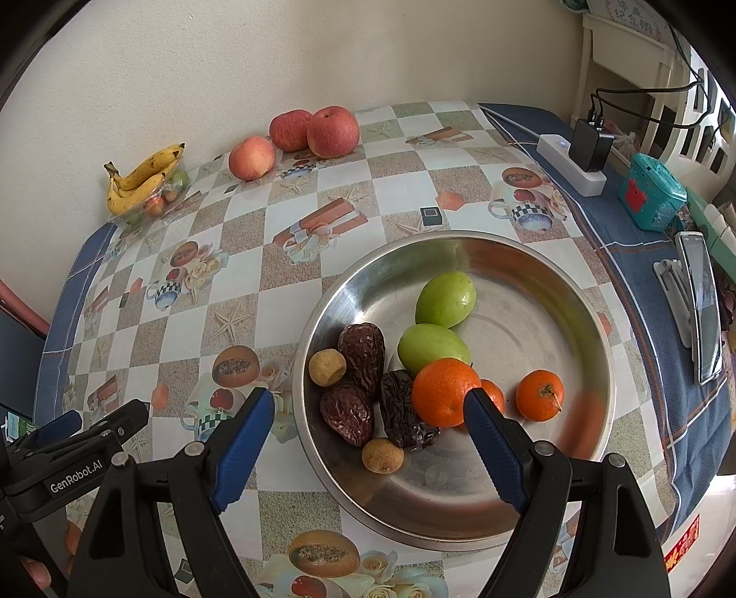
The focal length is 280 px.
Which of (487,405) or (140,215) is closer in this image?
(487,405)

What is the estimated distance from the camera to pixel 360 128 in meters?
0.384

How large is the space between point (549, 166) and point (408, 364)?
1.141ft

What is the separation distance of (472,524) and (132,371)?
37.1 cm

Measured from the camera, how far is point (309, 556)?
0.473 feet

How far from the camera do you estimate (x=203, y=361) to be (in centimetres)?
23.7

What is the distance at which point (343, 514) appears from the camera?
0.160 m

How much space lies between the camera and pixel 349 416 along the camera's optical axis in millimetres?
168

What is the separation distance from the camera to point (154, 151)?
0.388 meters

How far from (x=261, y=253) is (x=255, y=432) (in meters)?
0.234

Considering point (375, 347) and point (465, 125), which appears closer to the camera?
point (375, 347)

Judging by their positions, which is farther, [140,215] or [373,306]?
[140,215]

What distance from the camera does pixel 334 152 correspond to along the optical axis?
1.090 ft

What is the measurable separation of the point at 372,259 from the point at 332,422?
0.404 ft

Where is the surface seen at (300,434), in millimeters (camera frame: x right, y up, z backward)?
(-41, -74, -163)

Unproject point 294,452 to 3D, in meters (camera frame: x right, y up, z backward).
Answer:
(-0.054, -0.101, -0.188)

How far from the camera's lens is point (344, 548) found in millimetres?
146
